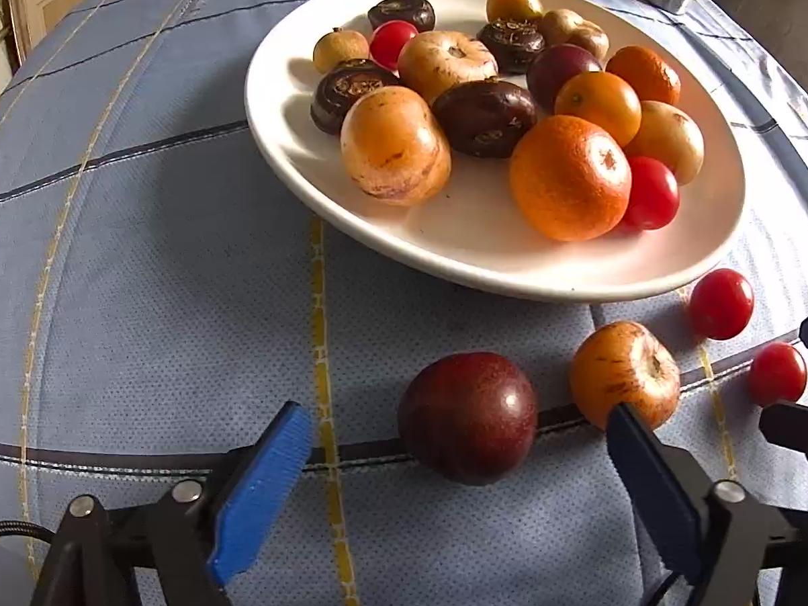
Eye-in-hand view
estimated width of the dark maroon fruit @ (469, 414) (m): 0.038
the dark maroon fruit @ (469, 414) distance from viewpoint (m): 0.104
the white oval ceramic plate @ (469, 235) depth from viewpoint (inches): 6.1
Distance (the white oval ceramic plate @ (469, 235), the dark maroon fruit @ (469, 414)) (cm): 7.5
